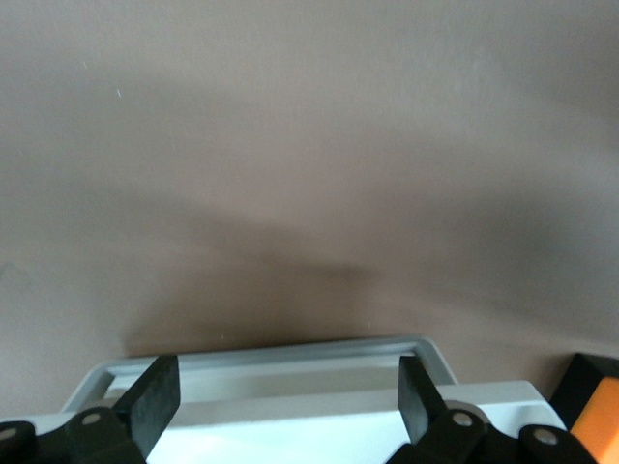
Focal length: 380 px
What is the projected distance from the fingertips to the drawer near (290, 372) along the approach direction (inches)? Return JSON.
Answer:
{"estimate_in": 5.3}
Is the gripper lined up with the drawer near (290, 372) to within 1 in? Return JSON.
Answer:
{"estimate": false}
